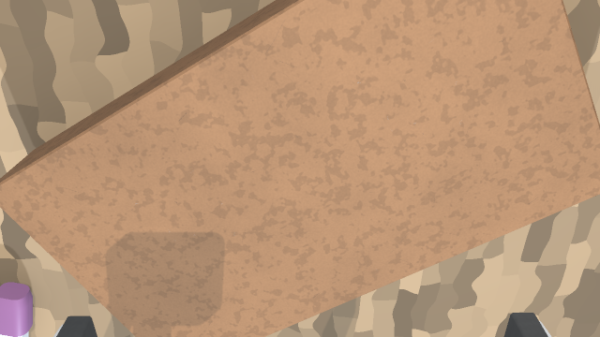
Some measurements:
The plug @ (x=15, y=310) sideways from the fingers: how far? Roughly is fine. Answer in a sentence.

Measured left/right from the fingertips, the plug @ (x=15, y=310) sits 0.14 meters left.

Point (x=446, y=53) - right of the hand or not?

yes

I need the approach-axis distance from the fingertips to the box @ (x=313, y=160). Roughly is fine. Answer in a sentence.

In the gripper's forward direction, the gap from the tips to the box @ (x=313, y=160) measures 0.06 meters.

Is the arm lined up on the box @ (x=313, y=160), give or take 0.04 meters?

yes

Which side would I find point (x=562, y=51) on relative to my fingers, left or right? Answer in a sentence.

The lateral correction needed for point (x=562, y=51) is to the right.

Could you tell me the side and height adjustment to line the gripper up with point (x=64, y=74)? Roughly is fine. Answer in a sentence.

Before approaching point (x=64, y=74), the arm must first move 0.10 meters left and 0.03 meters up.

